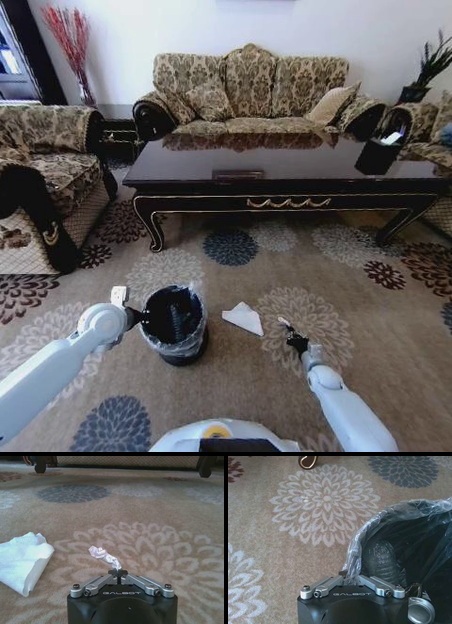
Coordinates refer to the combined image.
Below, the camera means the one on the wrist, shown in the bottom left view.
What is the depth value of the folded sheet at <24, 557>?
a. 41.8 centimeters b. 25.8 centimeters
b
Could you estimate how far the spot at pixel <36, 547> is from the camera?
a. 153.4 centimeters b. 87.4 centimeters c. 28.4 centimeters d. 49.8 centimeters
c
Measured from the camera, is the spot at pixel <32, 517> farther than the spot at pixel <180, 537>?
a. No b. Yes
b
